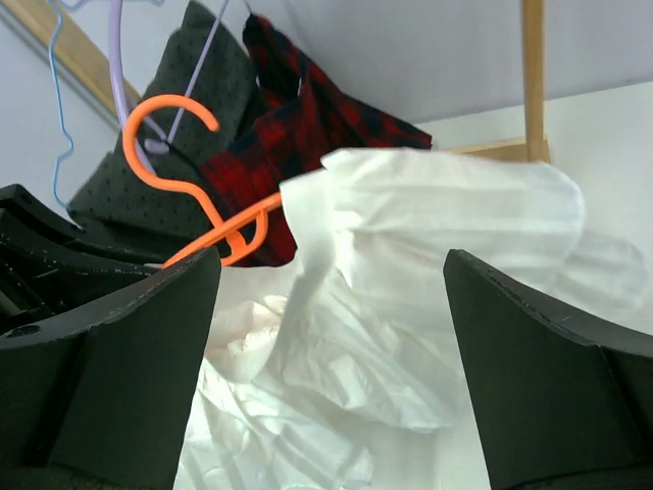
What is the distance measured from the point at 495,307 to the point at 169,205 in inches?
19.01

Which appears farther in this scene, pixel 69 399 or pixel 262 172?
pixel 262 172

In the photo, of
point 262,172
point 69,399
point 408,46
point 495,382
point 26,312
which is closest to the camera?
point 69,399

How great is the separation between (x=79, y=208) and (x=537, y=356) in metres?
0.519

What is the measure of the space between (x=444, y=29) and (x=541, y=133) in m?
0.308

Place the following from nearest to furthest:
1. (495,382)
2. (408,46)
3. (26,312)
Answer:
(495,382) < (26,312) < (408,46)

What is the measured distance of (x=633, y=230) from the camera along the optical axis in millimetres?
546

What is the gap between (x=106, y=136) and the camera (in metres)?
0.993

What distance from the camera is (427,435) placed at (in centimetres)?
48.0

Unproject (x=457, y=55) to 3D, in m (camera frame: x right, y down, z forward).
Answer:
(0.236, -0.303, 0.684)

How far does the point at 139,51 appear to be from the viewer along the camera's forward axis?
2.565 ft

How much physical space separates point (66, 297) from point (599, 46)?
0.795m

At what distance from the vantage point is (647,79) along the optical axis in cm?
65.9

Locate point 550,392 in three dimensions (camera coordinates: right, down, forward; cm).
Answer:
(4.6, 3.2, 7.7)

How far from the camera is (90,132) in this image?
95.7cm

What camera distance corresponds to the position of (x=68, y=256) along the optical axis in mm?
219

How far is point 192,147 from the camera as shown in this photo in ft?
1.893

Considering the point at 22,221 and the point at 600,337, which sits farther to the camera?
the point at 22,221

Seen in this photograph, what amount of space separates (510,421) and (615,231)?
1.953ft

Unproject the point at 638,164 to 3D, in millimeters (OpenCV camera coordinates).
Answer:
(493, -101, 604)

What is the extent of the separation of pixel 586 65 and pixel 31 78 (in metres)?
1.076

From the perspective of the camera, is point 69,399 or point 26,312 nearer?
point 69,399

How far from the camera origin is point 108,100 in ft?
2.940
